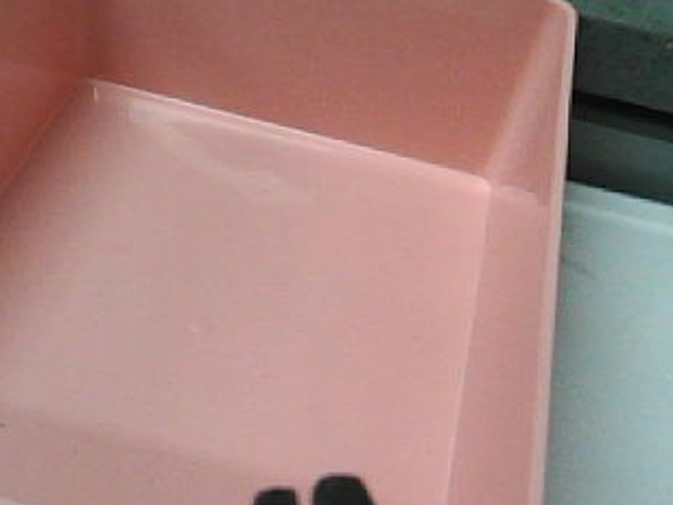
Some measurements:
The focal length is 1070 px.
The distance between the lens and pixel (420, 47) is 506 millimeters.
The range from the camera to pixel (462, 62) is 509 millimeters.
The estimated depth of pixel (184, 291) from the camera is 453 millimeters.
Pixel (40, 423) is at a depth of 391 millimeters.
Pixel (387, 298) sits 472 millimeters from the camera.
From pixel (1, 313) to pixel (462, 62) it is 239 millimeters.
